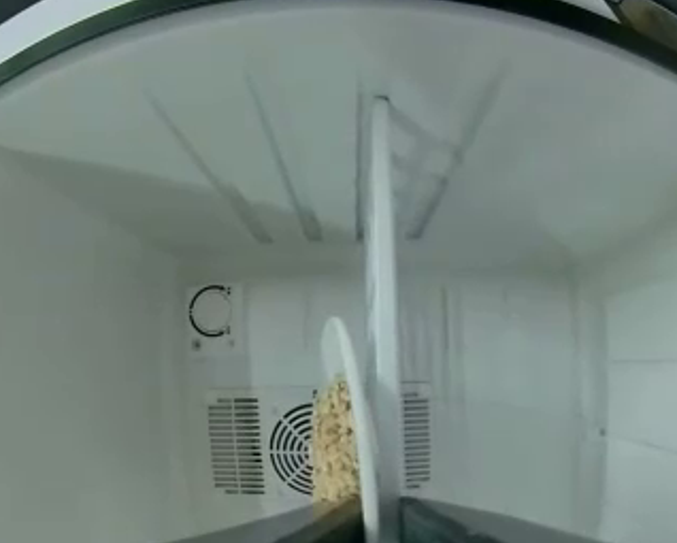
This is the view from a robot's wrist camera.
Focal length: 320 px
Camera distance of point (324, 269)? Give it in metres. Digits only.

0.281

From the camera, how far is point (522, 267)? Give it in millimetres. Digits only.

270

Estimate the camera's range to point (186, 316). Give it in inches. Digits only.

10.9

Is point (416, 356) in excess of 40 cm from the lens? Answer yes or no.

no

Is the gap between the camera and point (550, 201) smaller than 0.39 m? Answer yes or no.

yes

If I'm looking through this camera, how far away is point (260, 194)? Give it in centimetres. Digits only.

19.6

